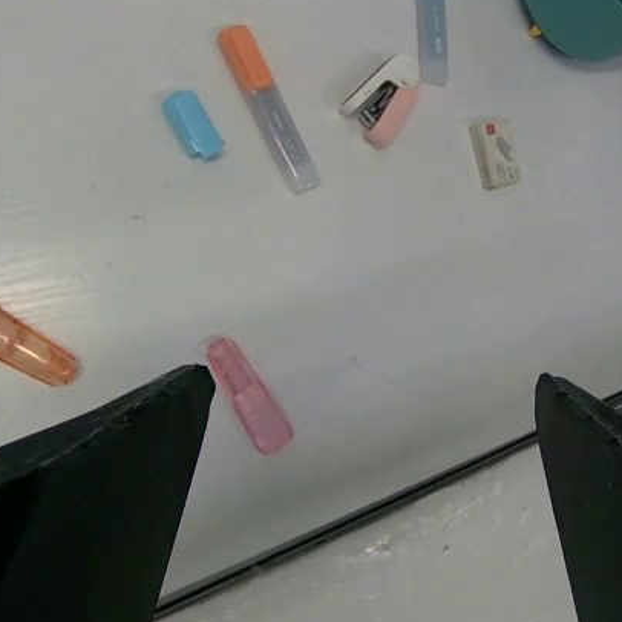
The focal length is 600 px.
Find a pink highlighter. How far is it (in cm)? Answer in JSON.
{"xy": [262, 417], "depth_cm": 40.6}
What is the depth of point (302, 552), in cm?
42.7
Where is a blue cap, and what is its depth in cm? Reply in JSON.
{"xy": [184, 112], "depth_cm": 38.4}
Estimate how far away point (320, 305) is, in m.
0.440
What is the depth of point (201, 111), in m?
0.390
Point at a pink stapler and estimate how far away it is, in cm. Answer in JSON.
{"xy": [385, 97], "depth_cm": 44.6}
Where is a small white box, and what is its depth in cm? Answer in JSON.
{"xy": [491, 134], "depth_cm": 49.9}
